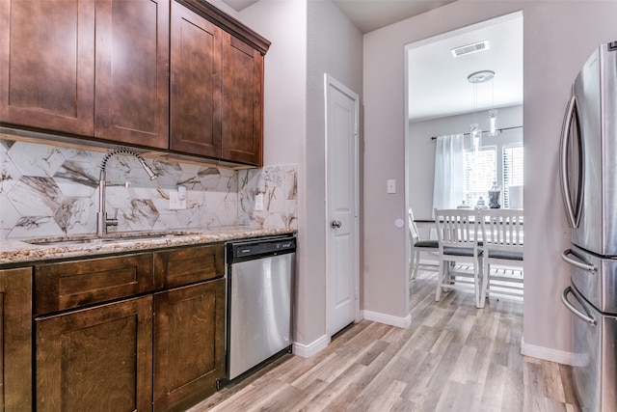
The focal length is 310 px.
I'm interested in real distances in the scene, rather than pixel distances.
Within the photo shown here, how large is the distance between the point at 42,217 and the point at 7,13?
94 centimetres

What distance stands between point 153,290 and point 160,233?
669 millimetres

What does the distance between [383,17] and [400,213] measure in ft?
5.85

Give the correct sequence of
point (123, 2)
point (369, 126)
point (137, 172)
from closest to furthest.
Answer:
point (123, 2) < point (137, 172) < point (369, 126)

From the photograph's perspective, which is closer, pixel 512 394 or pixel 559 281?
pixel 512 394

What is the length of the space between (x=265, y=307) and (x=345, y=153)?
4.92 ft

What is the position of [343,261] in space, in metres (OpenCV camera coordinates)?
(0.31, 0.49, 2.74)

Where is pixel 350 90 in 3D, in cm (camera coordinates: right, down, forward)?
(38, -106, 284)

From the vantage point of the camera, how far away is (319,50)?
7.91 ft

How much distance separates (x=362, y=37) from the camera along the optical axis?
3074mm

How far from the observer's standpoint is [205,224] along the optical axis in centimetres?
245

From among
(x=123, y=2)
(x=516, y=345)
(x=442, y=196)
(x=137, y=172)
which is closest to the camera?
(x=123, y=2)

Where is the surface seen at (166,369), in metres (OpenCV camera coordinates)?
(-0.69, 0.79, 1.50)

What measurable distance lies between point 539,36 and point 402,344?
249 cm

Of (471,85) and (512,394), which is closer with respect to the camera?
(512,394)

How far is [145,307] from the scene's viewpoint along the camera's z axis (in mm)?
1420

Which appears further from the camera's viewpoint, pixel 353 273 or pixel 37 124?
pixel 353 273

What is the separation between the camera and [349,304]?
2.82 m

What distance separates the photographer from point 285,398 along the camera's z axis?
1743 mm

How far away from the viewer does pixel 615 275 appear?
1.39 m

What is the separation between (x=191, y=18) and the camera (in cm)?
196

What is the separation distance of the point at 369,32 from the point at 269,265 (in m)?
2.48

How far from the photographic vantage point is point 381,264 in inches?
116
